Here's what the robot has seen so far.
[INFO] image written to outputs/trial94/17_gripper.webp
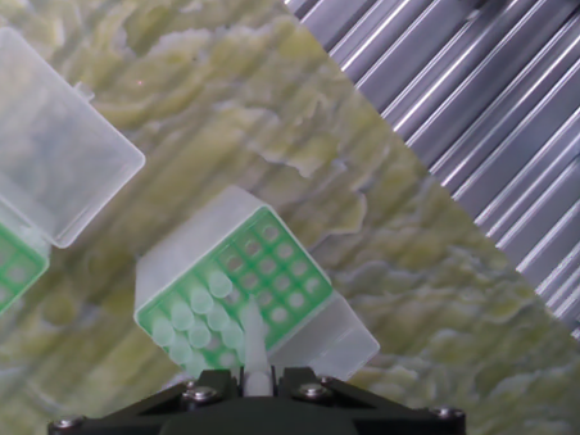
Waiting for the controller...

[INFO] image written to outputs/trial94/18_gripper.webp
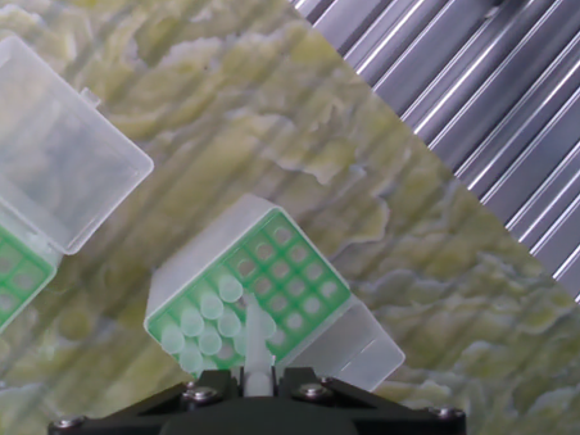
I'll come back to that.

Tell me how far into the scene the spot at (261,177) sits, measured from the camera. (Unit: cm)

52.5 cm

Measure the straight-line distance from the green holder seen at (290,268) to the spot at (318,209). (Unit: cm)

14.8 cm

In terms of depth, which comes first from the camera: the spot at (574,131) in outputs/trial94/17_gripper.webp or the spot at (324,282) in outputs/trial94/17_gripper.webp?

the spot at (324,282) in outputs/trial94/17_gripper.webp

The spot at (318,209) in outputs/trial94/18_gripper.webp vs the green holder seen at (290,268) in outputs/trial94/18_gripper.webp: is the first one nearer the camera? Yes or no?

no

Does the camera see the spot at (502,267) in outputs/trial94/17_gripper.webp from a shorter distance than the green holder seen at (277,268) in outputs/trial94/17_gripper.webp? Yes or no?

no

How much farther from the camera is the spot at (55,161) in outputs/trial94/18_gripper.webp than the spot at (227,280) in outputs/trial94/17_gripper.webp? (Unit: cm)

8.0 cm

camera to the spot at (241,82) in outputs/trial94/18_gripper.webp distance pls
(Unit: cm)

50.8 cm

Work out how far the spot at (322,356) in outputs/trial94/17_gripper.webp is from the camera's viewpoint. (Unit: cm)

52.9 cm

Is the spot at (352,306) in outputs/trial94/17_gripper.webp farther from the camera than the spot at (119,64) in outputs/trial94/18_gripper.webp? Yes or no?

yes

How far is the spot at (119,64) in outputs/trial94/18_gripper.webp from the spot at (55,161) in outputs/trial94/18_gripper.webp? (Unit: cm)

9.7 cm

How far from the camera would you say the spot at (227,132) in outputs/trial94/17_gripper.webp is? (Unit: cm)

52.4 cm

